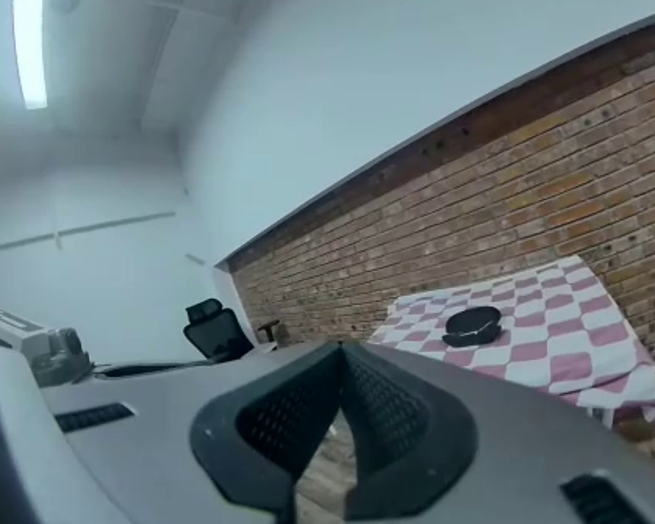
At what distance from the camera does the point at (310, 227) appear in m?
roughly 1.52 metres

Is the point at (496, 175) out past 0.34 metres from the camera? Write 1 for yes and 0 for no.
1

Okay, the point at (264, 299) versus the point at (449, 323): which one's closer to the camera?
the point at (449, 323)

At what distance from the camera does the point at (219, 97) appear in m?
roughly 1.63 metres

